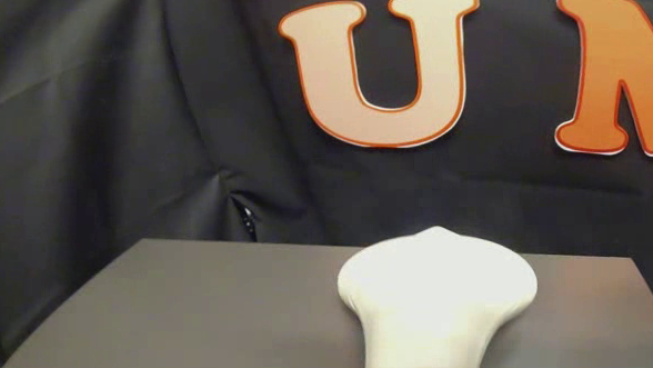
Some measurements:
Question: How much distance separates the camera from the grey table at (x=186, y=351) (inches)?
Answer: 8.1 inches

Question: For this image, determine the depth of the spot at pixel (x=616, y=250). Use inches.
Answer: 19.1 inches

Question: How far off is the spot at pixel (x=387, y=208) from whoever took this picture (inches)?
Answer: 26.1 inches

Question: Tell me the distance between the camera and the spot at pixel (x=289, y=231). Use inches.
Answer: 31.3 inches

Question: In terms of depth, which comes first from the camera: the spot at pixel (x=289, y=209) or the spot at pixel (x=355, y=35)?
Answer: the spot at pixel (x=355, y=35)

